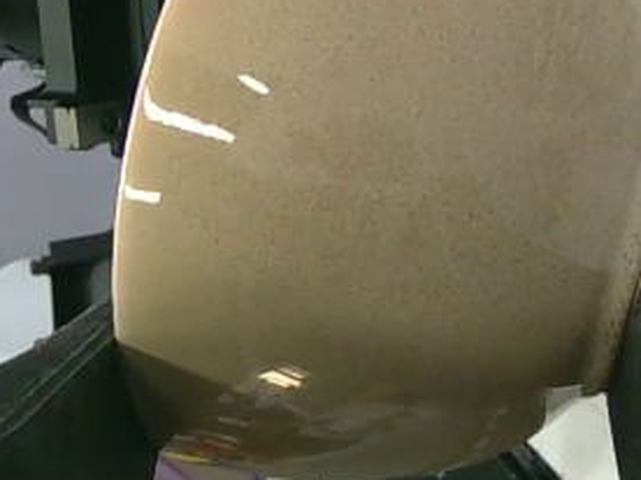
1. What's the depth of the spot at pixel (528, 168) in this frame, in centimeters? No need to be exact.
11 cm
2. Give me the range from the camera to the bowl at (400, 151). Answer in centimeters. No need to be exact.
11 cm
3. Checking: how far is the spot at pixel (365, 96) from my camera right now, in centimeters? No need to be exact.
11 cm
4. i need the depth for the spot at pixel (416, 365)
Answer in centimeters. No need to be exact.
12 cm
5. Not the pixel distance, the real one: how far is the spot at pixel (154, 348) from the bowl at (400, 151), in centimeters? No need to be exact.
4 cm
